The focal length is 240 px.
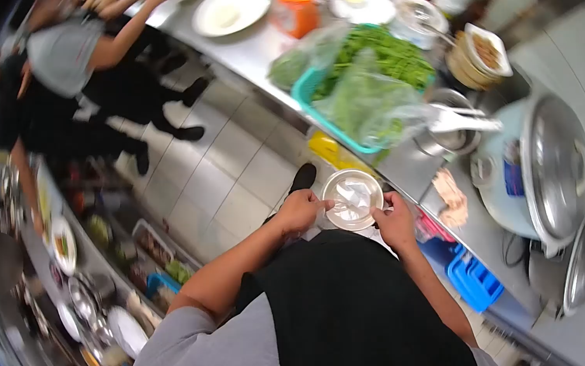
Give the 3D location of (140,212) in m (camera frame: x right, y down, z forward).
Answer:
(-1.184, 0.198, 1.569)

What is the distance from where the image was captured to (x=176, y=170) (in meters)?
1.553

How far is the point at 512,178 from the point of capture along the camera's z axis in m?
0.404

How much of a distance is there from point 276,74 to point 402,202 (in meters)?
0.459

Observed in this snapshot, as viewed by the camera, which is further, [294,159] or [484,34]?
[294,159]

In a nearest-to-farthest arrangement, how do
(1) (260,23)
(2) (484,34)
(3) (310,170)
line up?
1. (2) (484,34)
2. (1) (260,23)
3. (3) (310,170)

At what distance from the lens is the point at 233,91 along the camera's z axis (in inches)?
59.71

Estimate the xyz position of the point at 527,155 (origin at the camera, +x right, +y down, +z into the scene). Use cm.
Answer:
(51.4, -7.6, 33.5)

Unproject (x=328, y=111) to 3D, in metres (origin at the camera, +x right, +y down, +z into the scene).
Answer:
(0.088, -0.182, 0.587)

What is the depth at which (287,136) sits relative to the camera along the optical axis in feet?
4.915

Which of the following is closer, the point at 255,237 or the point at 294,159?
the point at 255,237

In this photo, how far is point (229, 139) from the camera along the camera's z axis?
157.4 cm

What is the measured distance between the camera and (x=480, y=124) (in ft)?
1.574

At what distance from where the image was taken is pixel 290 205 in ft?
1.557

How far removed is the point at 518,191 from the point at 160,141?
6.436 ft

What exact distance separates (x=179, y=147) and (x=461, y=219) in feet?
5.558

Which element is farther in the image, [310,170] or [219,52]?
[310,170]

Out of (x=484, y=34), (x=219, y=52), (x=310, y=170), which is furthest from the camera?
(x=310, y=170)

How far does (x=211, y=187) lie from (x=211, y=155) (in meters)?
0.224

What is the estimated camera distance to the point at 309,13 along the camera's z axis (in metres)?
0.596

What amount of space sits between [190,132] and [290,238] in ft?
4.610

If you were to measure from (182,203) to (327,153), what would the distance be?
3.513 ft

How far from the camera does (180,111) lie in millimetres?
1513
